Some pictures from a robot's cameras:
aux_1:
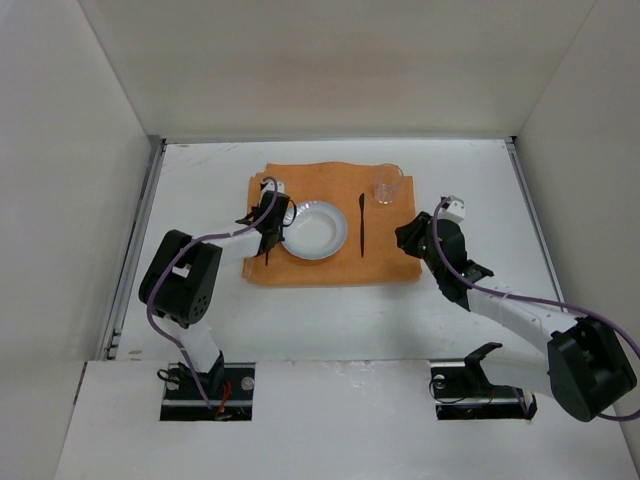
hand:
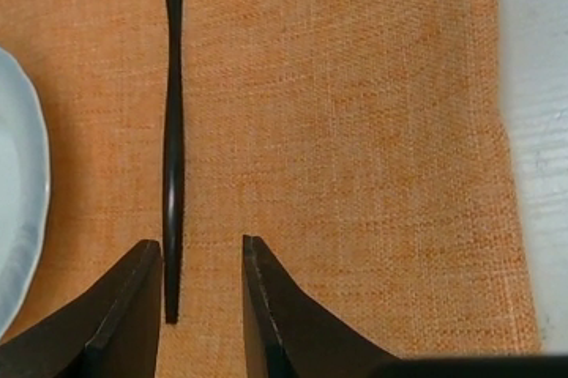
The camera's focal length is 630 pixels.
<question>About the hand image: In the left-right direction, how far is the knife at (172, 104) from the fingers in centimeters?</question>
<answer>left: 1.8</answer>
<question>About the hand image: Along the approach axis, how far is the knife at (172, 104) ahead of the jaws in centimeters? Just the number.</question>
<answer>13.4</answer>
